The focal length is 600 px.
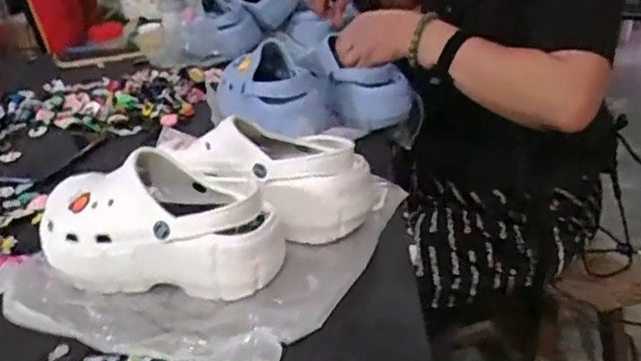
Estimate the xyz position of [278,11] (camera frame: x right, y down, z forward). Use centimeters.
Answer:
(-9.0, -36.1, 128.7)

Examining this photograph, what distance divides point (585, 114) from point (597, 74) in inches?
2.31

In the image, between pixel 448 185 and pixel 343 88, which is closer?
pixel 343 88

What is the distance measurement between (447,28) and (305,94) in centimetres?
21.5

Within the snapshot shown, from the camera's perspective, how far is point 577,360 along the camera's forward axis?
4.913 ft

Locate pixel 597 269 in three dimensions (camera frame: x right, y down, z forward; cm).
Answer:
(48.5, 15.6, 105.6)

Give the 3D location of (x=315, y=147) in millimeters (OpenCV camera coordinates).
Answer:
(-5, -36, 650)

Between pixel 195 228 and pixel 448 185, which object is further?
pixel 448 185

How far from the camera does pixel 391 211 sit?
0.65m

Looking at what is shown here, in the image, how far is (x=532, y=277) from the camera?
0.98 meters

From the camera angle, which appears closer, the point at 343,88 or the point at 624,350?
the point at 343,88

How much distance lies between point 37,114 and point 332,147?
686mm

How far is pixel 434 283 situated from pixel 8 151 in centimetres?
69.7

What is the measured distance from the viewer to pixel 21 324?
20.31 inches

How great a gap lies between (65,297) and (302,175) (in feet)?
0.78

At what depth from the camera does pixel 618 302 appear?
3.241 feet

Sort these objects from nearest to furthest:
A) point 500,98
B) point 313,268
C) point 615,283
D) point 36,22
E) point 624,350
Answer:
point 313,268 → point 500,98 → point 615,283 → point 624,350 → point 36,22

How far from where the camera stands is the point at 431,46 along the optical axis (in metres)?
0.88

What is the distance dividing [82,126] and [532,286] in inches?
30.65

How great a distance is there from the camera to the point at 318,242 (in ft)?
1.99

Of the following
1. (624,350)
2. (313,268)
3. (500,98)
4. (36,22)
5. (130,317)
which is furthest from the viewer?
(36,22)

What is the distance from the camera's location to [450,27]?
2.715ft

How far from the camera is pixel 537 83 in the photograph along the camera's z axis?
755 millimetres
